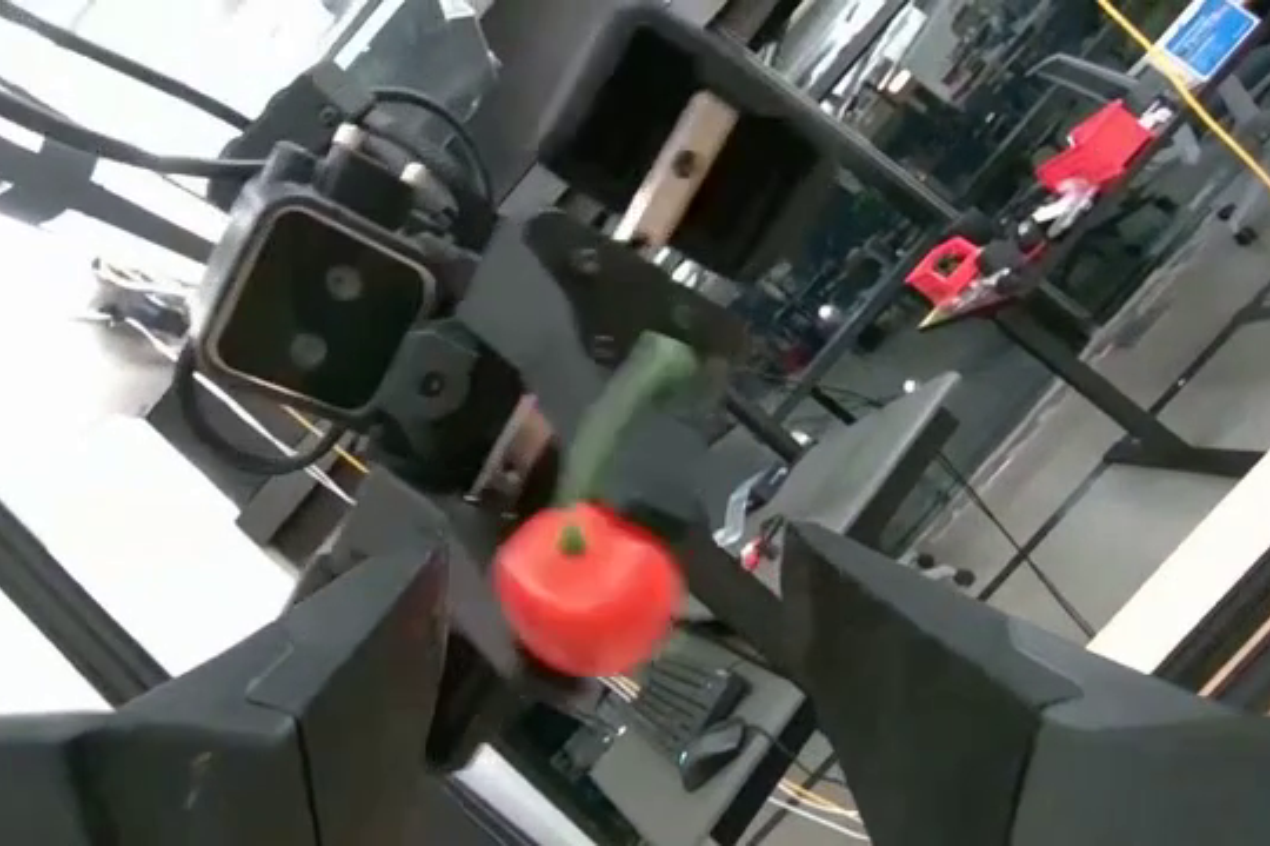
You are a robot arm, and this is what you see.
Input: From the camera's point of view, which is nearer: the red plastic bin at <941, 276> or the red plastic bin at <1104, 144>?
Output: red plastic bin at <1104, 144>
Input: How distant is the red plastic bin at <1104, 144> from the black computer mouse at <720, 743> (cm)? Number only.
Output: 197.9
